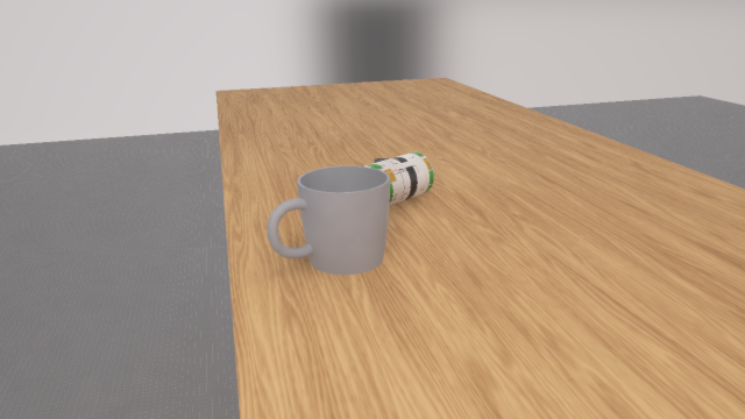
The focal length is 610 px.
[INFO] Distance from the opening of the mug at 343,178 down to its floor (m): 0.079
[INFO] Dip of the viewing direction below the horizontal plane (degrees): 20
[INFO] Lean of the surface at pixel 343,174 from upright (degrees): 1
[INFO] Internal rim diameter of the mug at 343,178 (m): 0.080
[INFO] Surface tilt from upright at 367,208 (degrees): 3
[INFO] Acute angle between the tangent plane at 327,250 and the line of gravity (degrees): 7
